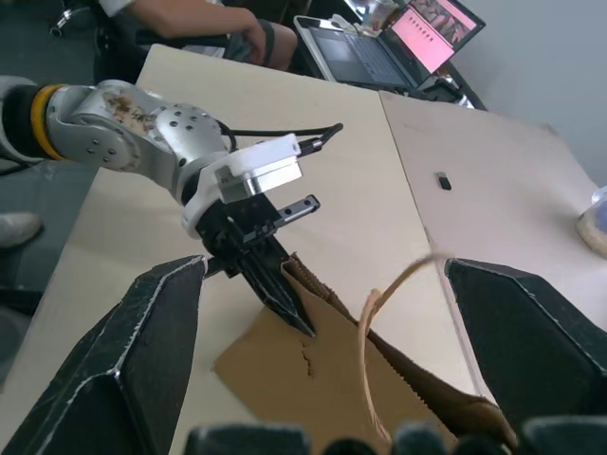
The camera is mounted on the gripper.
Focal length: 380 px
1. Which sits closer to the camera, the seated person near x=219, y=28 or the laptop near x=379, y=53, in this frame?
seated person
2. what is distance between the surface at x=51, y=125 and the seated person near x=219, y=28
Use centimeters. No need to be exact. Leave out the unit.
64
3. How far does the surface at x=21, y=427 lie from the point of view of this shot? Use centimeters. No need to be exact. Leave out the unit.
5
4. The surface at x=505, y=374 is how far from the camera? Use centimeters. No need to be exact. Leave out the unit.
8
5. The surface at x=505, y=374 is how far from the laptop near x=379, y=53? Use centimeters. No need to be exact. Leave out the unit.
123
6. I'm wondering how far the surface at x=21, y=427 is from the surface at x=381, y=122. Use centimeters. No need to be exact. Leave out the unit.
62
